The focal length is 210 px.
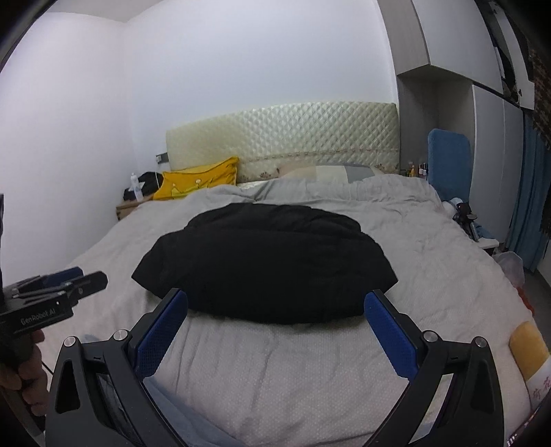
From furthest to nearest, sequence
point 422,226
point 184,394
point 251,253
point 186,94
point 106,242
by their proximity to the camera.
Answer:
point 186,94 > point 106,242 > point 422,226 > point 251,253 > point 184,394

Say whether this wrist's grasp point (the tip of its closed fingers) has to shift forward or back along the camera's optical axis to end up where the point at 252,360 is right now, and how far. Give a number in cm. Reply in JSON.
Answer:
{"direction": "forward", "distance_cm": 19.2}

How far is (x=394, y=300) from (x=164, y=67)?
2133 millimetres

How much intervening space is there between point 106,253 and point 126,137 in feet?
4.730

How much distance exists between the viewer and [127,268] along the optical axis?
598 mm

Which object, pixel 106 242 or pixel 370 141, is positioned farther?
pixel 370 141

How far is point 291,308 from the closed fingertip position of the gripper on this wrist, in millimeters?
250

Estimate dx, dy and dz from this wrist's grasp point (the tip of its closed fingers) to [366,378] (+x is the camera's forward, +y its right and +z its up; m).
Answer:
(0.126, 0.146, -0.203)

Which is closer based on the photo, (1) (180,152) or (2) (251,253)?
(2) (251,253)

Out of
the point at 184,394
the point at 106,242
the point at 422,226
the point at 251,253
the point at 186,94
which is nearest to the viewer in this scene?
the point at 184,394

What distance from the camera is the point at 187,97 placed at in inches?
53.69

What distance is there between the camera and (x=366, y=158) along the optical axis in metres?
1.330

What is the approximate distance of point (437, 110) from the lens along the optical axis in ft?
3.473

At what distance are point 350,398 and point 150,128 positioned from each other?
2.127 meters

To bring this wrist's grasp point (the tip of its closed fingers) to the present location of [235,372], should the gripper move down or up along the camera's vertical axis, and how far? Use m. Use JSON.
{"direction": "down", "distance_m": 0.208}

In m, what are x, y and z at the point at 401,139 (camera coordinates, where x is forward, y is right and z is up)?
(1.241, 0.920, 0.652)

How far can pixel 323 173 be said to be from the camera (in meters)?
1.137

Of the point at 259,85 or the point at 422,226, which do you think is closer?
the point at 422,226

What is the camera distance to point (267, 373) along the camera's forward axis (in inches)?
11.61

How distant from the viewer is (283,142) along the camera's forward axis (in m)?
1.383

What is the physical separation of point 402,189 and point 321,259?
0.729m

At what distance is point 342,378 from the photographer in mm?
266

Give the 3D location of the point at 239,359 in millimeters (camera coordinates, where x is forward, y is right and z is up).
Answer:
(326, -63, -231)

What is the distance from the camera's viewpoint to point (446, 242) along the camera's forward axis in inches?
20.21

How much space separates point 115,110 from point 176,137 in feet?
2.525

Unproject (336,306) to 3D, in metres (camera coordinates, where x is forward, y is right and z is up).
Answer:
(0.346, 0.109, -0.136)

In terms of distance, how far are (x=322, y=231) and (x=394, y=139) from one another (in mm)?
1246
